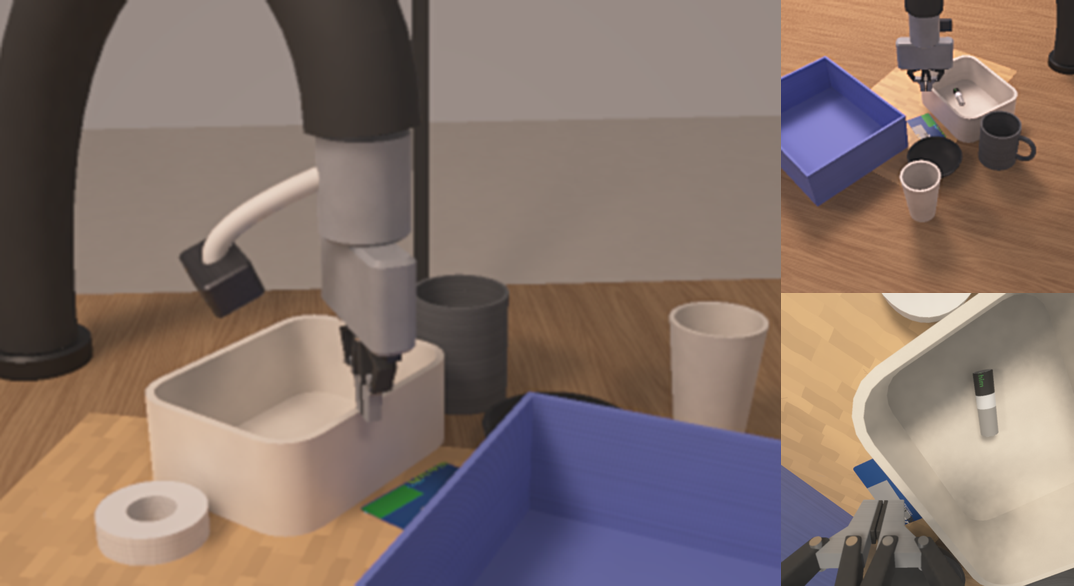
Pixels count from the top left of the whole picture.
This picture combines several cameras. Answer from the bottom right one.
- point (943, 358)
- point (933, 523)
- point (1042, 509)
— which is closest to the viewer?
point (933, 523)

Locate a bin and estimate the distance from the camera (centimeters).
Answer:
(968, 473), 18.1 centimeters

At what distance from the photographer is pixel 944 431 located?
0.164 metres

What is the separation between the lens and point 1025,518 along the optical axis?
0.603 feet

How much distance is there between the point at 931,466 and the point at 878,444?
0.084m

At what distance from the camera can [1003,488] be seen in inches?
7.42

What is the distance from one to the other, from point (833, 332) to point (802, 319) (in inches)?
0.86

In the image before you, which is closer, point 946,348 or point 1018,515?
point 946,348

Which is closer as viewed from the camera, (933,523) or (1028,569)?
(933,523)

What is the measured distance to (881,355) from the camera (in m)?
0.143

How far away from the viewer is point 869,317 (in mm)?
133

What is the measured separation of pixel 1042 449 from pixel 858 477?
0.575 feet

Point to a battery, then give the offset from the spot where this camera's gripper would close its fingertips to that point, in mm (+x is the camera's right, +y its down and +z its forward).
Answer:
(986, 401), offset (69, -67, 31)

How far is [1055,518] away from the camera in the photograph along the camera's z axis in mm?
169

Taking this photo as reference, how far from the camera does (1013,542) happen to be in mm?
172

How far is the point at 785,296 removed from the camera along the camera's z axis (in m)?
0.128

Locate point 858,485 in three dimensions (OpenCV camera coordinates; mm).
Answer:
(-68, 46, 188)

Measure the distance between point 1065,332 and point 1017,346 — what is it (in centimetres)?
2.9

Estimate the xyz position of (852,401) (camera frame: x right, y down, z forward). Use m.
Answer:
(-0.062, -0.031, 0.156)
